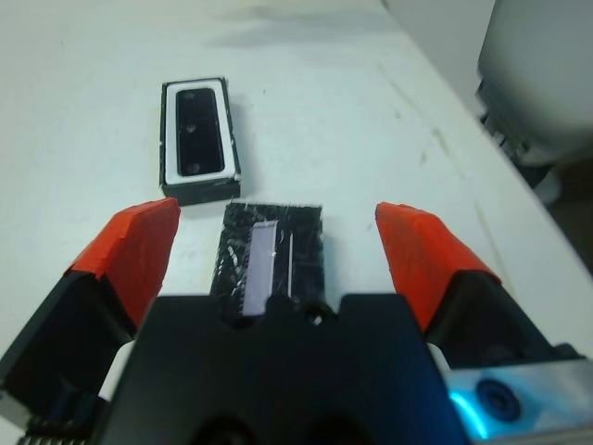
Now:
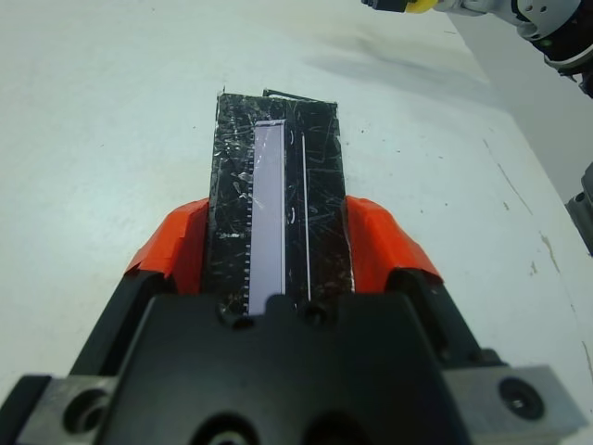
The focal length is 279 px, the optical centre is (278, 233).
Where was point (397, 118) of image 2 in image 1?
[295, 67]
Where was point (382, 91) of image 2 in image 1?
[279, 47]
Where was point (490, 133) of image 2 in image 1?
[384, 53]
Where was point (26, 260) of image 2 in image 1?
[19, 273]
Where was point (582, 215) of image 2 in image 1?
[487, 97]
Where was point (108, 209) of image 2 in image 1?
[68, 219]
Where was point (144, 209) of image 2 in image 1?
[95, 211]
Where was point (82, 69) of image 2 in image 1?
[18, 118]
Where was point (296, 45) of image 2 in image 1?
[196, 31]
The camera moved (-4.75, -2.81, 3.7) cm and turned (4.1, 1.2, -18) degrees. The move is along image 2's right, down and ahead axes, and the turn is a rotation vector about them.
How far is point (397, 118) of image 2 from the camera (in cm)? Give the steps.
Match in image 1: (295, 67)
Lens distortion: small
Without the rotation = (295, 67) rotated by (-4.1, -1.2, 18) degrees = (334, 105)
Parallax in x = 334 - 397 = -63 px
Pixels from centre = 334 - 278 = 56 px
Depth = (focal length * move right - pixels from centre * move ahead) / parallax = (279 * (-4.75) - 56 * 3.7) / (-63) = (-1325.25 - 207.2) / (-63) = -1532.45 / (-63) = 24.3 cm
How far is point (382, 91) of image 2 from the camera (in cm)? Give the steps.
Match in image 1: (279, 47)
Lens distortion: small
Without the rotation = (279, 47) rotated by (-4.1, -1.2, 18) degrees = (325, 83)
Parallax in x = 325 - 382 = -57 px
Pixels from centre = 325 - 278 = 47 px
Depth = (focal length * move right - pixels from centre * move ahead) / parallax = (279 * (-4.75) - 47 * 3.7) / (-57) = (-1325.25 - 173.9) / (-57) = -1499.15 / (-57) = 26.3 cm
